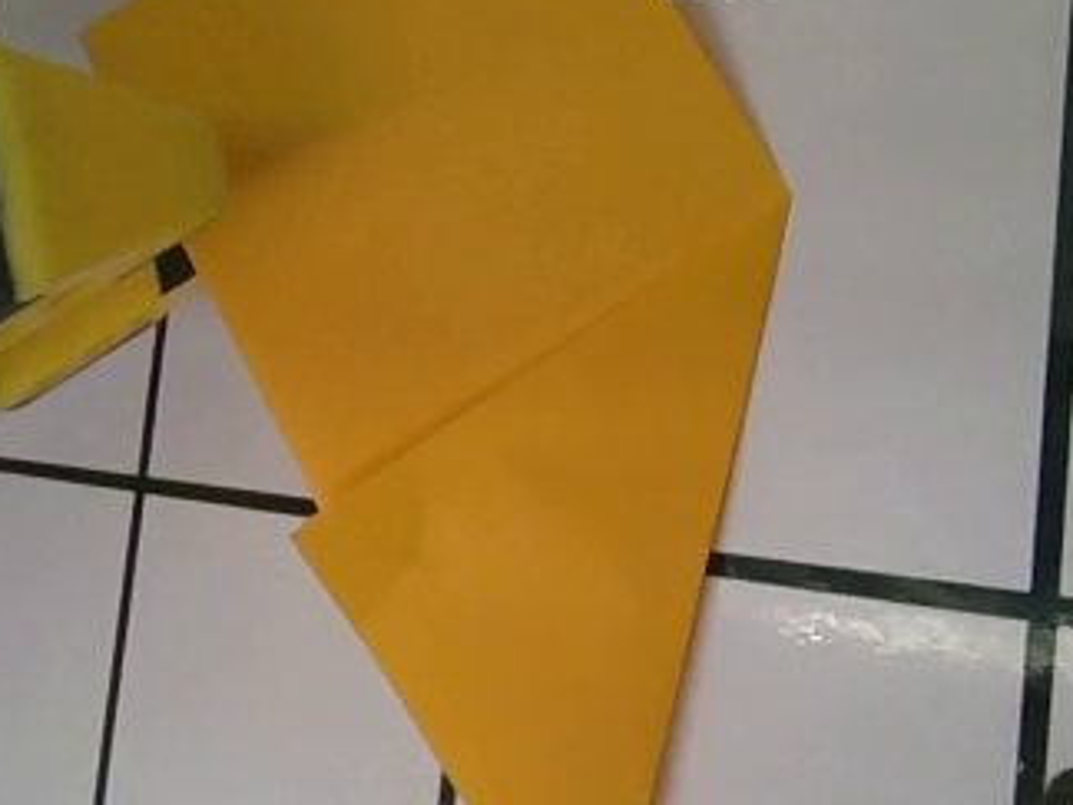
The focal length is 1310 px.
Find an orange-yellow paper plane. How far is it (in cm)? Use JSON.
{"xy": [495, 246], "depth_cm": 22.2}
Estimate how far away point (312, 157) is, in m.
0.230
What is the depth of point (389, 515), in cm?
22.1
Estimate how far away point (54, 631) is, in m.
0.319
